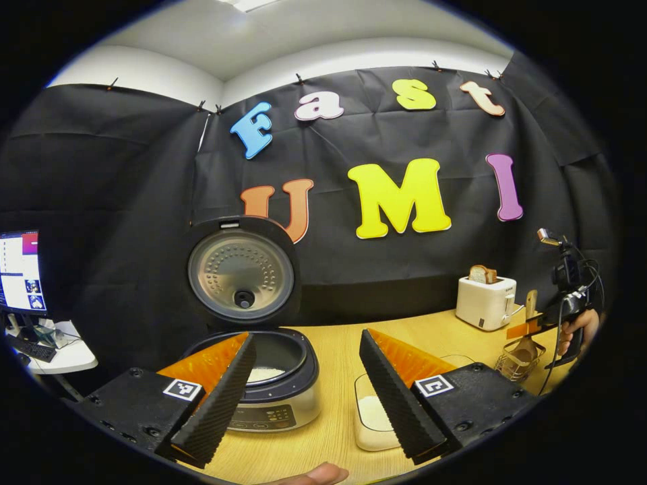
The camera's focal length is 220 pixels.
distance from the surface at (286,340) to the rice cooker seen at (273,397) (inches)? 6.6 inches
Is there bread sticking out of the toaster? Yes, there is.
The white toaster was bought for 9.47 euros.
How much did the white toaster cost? The white toaster cost 9.47 euros.
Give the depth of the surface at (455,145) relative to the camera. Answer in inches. 23.6 inches
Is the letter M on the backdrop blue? No, it's yellow.
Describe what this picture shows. A two-fingered gripper faces a wooden table holding an open rice cooker, a container and a toaster, in front of a black backdrop with colourful letters spelling "Fast UMI".
